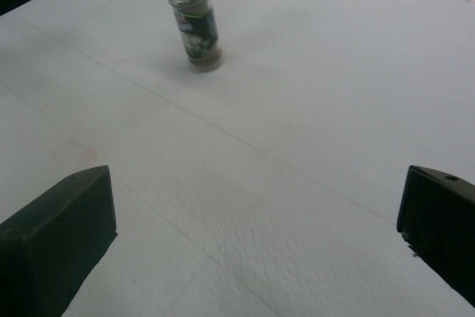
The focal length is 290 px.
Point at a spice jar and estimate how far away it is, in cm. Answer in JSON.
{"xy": [201, 60], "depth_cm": 30.3}
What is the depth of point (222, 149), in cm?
25.1
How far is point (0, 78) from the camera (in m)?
0.365
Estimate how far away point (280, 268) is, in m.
0.189
